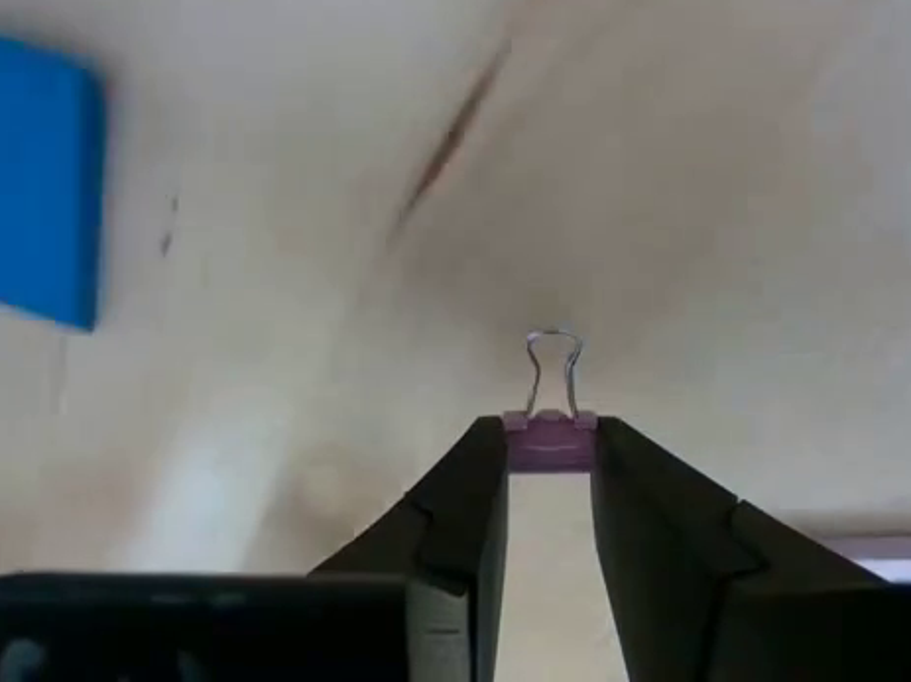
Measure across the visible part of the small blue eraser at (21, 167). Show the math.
Physical span ≈ 4.6 cm
Opposite edges: (21, 42), (21, 307)
Span in the image = 307 − 42 = 265 px
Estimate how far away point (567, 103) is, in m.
0.101
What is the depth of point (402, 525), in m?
0.066
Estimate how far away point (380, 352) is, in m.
0.121
